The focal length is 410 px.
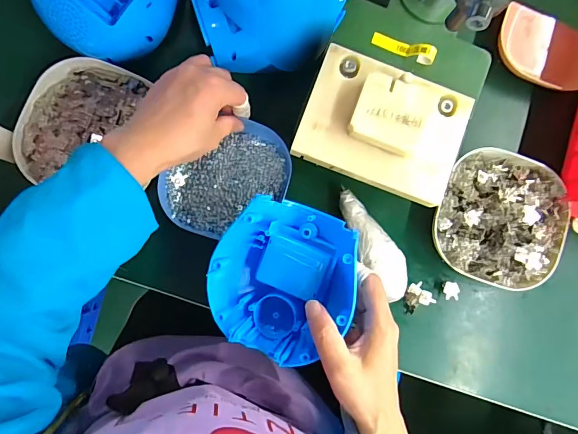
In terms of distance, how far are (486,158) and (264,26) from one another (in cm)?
27.4

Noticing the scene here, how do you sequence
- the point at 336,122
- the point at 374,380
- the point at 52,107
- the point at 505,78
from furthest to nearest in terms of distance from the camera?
the point at 505,78 → the point at 52,107 → the point at 336,122 → the point at 374,380

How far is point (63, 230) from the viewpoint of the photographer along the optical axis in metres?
0.31

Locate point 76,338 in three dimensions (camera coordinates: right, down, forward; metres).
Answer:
(-0.580, 0.333, 1.108)

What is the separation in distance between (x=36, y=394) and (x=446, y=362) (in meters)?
0.86

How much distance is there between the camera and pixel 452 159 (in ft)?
1.25

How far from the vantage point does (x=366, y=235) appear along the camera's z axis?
0.42m

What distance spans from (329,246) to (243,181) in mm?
123

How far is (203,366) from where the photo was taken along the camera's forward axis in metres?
0.45

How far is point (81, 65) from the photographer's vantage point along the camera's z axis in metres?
0.42

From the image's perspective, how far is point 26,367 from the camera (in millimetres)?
303

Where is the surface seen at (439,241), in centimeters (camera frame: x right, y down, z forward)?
(16.0, 2.6, 43.2)

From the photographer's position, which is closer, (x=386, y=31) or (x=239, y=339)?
(x=239, y=339)

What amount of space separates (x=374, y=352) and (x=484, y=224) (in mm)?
193

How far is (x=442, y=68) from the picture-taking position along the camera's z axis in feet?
1.36

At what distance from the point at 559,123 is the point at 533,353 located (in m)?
0.43

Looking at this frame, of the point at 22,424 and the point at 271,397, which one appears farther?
the point at 271,397

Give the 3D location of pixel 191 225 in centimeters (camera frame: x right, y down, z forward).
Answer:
(-10.2, 0.9, 42.5)

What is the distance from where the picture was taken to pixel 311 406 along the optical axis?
17.77 inches

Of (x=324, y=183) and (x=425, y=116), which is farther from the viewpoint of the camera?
(x=324, y=183)

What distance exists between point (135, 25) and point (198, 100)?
0.413 feet

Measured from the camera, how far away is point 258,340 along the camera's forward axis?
384 mm

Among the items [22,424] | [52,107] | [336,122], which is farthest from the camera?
[52,107]
